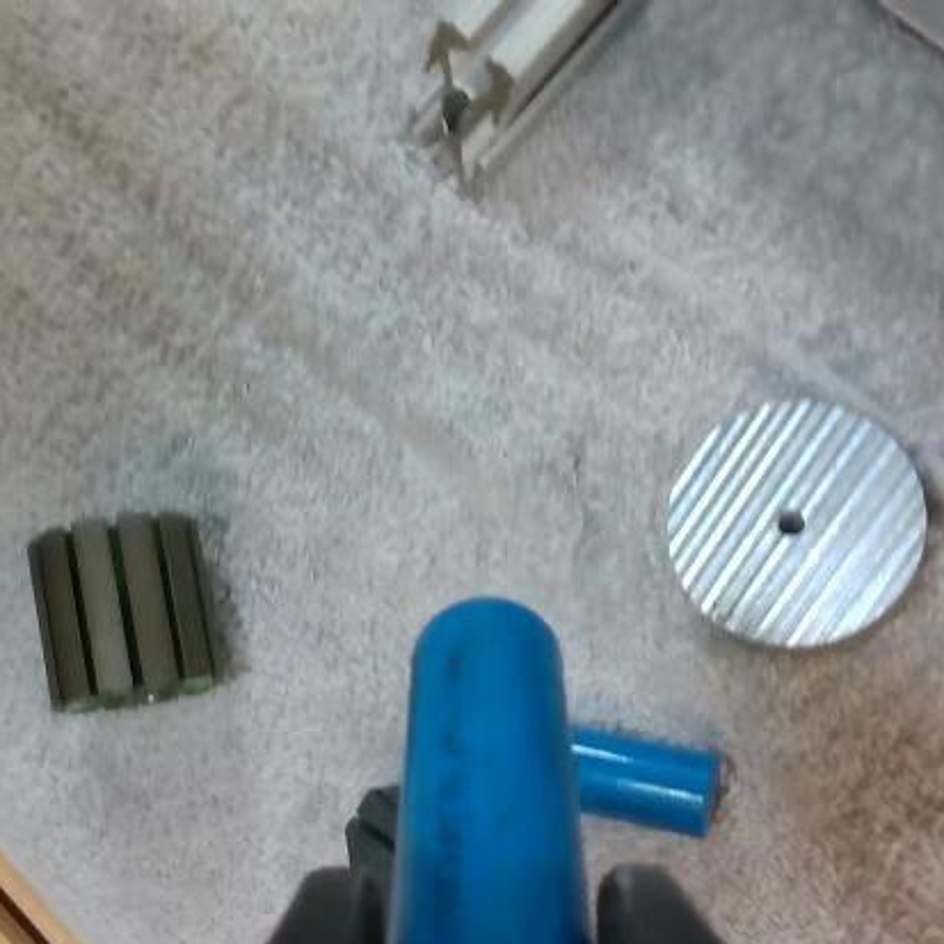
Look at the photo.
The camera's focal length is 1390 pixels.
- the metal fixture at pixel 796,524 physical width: 5 centimetres
